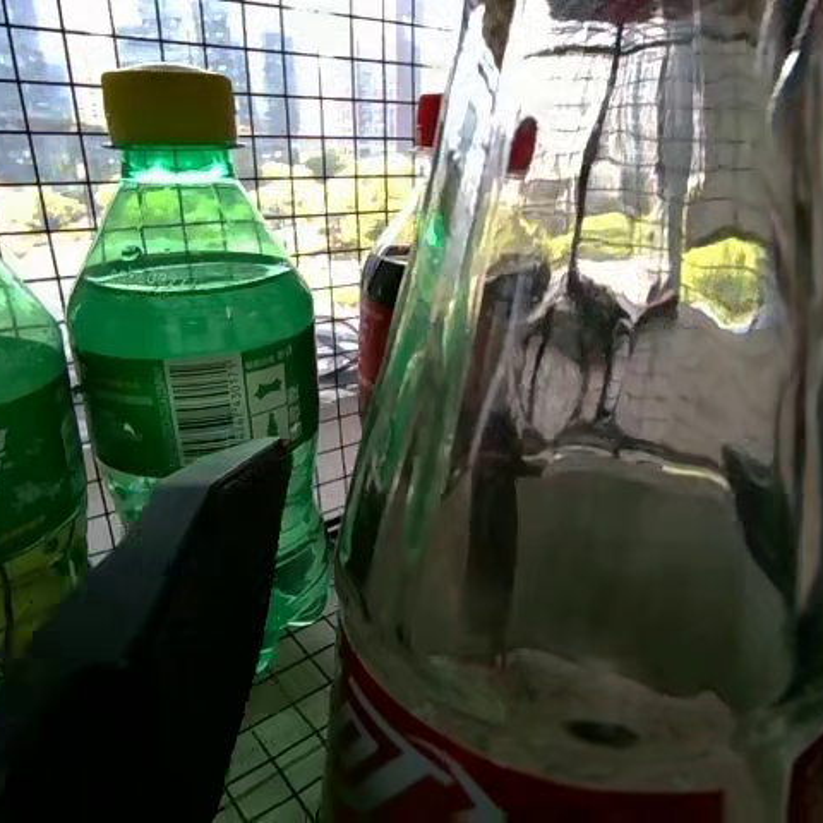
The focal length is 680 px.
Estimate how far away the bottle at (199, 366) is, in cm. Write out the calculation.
Real span ≈ 5.6 cm
Edges: (81, 374), (313, 360)
Span in the image = sqrt((313 - 81)^2 + (374 - 360)^2) = 232 px
Distance = focal length * real span / span in the image = 680 * 5.6 / 232 = 16.4 cm
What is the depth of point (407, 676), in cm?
6.6
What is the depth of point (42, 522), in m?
0.15
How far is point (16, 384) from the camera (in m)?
0.14
